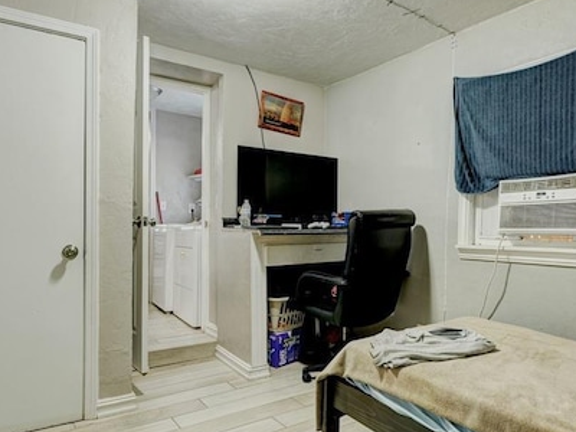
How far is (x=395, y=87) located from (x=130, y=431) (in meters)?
2.82

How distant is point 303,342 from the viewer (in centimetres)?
303

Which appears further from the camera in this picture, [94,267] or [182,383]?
[182,383]

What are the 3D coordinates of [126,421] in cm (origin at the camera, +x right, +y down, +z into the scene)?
(-84, 108, 219)

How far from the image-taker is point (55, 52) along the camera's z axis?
2.17 m

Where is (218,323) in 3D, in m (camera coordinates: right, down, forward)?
(-0.54, 0.85, 3.23)

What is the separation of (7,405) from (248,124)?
7.85ft

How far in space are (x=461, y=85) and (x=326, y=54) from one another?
1.04m

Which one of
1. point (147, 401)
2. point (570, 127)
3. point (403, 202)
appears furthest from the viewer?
point (403, 202)

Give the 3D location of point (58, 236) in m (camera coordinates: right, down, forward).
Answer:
(-1.16, 0.11, 2.16)

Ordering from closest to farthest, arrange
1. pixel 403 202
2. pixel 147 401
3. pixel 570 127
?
1. pixel 570 127
2. pixel 147 401
3. pixel 403 202

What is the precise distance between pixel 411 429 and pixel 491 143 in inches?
68.3

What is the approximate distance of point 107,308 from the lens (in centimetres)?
228

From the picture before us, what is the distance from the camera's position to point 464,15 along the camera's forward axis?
2.41 m

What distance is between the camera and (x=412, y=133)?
2.95 metres

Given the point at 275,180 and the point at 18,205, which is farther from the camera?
the point at 275,180

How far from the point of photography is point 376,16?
8.14 ft

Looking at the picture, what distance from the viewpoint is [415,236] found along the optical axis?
2.90 metres

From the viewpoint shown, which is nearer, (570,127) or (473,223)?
(570,127)

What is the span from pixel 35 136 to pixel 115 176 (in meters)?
0.40

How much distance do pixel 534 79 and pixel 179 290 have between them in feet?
11.0

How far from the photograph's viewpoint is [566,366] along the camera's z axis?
1.44 m

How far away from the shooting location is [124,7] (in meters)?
2.35
